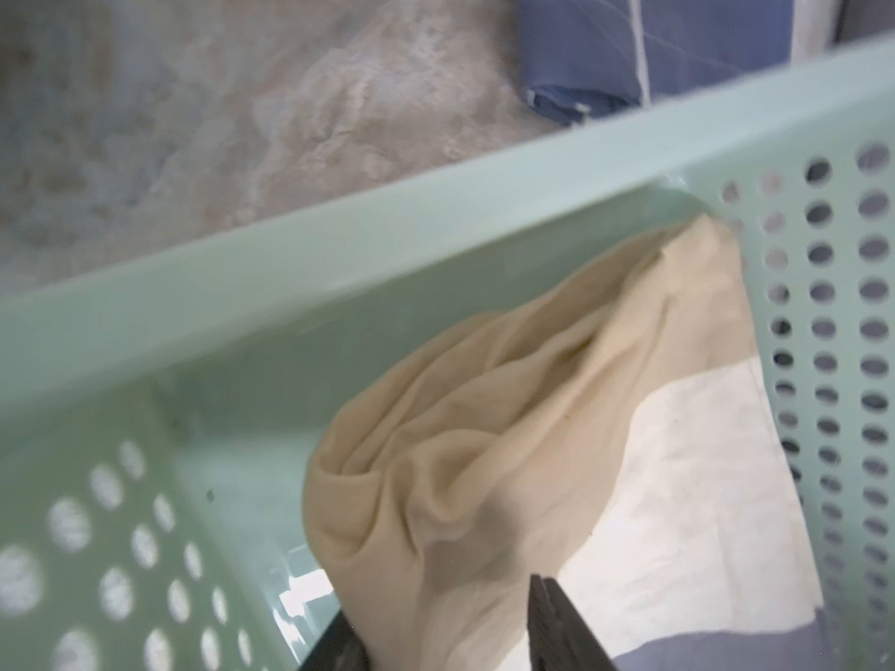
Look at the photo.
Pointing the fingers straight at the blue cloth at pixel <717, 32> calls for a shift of 0.105 m right and 0.124 m up.
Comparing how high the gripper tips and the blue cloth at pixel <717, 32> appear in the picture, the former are lower.
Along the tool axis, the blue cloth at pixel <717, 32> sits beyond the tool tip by 0.144 m.
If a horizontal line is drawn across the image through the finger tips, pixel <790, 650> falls below it.
